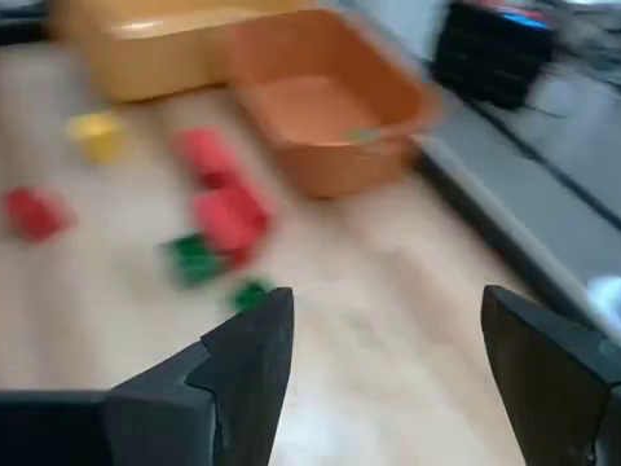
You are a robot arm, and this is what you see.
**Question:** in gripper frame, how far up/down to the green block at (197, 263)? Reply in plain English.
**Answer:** Go 3 inches down.

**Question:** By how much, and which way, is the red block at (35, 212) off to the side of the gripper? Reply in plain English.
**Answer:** 10 inches left.

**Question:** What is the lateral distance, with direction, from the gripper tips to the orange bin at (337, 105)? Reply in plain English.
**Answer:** Roughly 1 inch left.

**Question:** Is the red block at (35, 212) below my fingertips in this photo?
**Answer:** No.

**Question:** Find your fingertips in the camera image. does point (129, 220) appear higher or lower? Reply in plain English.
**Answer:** Point (129, 220) is higher in the camera image.

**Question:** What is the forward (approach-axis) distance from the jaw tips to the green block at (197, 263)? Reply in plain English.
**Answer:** The green block at (197, 263) is 7 inches ahead.

